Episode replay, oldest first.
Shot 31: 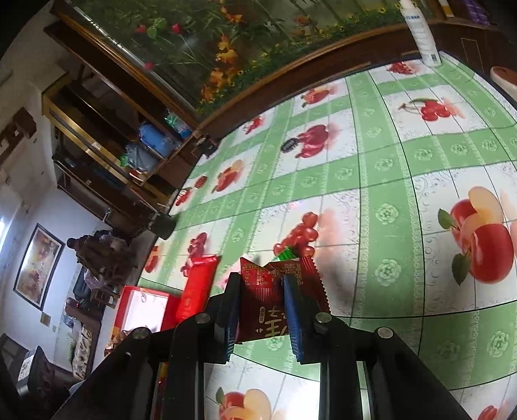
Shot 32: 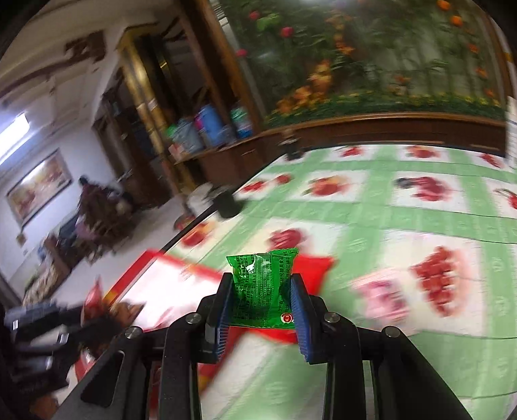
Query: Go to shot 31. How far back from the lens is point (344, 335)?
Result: Somewhere near 6.3 cm.
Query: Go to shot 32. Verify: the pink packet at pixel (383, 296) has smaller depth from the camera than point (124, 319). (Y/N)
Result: Y
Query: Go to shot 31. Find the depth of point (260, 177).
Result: Around 35.7 cm.
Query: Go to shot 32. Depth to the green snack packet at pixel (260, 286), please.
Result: Roughly 11.2 cm from the viewpoint.
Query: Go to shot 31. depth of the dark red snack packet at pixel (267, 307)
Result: Estimated at 10.8 cm.
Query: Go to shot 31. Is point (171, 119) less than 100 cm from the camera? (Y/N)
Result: N
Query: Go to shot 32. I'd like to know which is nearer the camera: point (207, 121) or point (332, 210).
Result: Point (332, 210) is closest.
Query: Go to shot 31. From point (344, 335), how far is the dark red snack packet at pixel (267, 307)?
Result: About 5.3 cm apart.
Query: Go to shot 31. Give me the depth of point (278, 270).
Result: About 12.9 cm.
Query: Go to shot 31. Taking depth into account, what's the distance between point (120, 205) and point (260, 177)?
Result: That's roughly 395.5 cm.
